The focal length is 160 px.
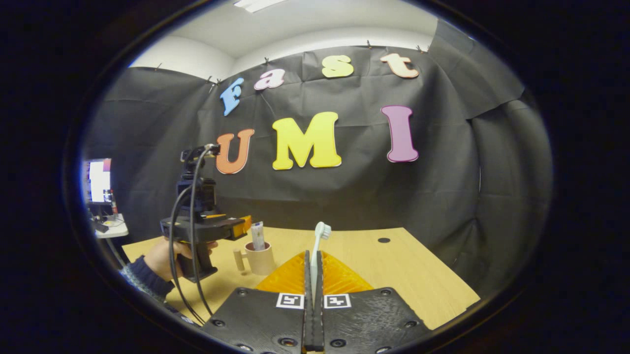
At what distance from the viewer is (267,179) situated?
2.687ft

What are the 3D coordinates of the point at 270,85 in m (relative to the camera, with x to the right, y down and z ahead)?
(-0.310, -0.729, 0.846)

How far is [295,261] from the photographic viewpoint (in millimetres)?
117

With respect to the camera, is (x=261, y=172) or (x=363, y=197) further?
(x=261, y=172)

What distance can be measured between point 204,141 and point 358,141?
3.566 ft

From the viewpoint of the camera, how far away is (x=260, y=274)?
34.4cm

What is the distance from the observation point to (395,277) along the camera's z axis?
0.309 metres

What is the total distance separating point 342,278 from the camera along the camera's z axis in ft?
0.298

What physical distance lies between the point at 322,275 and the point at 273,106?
0.973m

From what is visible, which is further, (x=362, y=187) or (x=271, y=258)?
(x=362, y=187)

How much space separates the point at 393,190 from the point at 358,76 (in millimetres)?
738

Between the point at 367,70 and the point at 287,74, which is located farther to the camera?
the point at 287,74

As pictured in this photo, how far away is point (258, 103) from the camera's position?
0.863 m

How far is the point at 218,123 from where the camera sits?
3.148 feet

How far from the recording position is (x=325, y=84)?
753mm

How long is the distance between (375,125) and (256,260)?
75.3 centimetres

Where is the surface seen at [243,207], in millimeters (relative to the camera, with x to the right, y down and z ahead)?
(-431, 175, 854)
